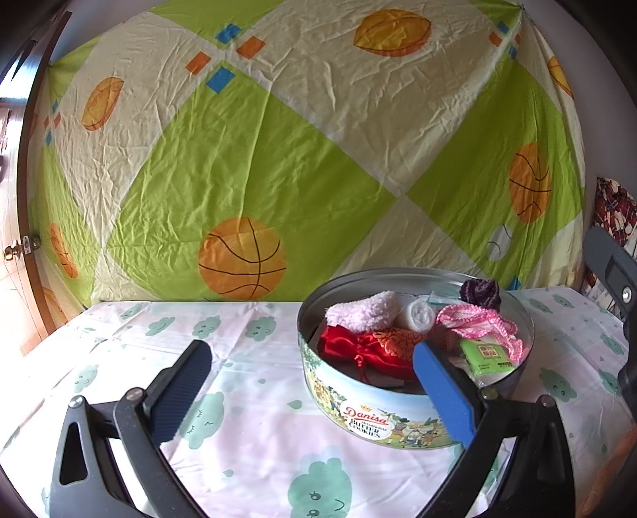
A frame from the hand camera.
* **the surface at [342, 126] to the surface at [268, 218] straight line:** 168mm
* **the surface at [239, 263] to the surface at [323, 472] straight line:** 314mm
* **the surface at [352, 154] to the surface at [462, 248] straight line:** 250mm
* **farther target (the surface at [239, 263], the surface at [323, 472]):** the surface at [239, 263]
